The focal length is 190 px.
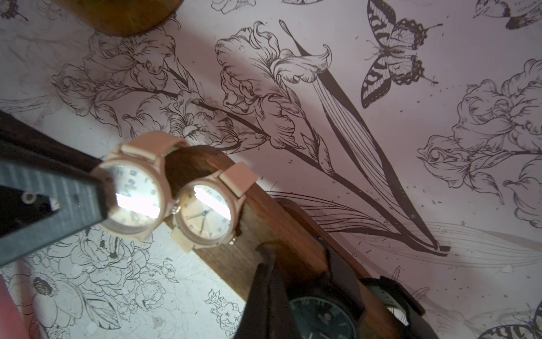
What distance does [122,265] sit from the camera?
7.61 inches

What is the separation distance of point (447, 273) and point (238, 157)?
215 millimetres

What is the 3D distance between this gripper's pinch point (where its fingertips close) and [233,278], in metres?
0.021

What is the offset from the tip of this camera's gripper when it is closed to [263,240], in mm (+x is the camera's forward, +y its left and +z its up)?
(1, 2, 15)

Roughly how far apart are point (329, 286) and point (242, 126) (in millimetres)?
139

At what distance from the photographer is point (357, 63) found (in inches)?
6.91

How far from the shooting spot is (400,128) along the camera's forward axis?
0.174m

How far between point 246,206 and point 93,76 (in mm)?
218

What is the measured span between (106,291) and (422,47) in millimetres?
376

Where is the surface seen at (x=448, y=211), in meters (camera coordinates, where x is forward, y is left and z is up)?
(0.172, -0.164, -0.038)

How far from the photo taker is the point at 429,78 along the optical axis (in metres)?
0.171

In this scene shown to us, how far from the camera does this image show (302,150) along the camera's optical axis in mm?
180

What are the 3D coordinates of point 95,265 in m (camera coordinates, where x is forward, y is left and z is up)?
(0.195, 0.174, -0.096)

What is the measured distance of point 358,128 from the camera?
6.93 inches

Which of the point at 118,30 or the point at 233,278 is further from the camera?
the point at 118,30

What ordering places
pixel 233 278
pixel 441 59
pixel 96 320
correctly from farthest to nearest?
1. pixel 96 320
2. pixel 441 59
3. pixel 233 278

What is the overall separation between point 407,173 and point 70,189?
22.5 cm

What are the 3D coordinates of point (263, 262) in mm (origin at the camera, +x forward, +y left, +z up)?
(100, 1, -47)

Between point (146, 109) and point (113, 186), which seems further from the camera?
point (146, 109)

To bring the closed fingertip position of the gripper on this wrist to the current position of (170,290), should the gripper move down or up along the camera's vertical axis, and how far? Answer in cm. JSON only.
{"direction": "down", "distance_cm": 6.5}

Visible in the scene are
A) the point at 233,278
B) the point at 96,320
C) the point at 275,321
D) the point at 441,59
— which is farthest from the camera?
the point at 96,320

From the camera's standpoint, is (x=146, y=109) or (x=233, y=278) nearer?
(x=233, y=278)

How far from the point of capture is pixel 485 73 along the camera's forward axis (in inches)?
6.62

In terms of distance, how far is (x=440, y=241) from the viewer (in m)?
0.172

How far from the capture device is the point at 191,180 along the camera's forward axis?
0.098 m

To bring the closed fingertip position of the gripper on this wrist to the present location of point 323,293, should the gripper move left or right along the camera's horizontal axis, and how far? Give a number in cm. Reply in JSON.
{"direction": "right", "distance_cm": 2.7}

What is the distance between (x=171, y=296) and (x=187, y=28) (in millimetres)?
246
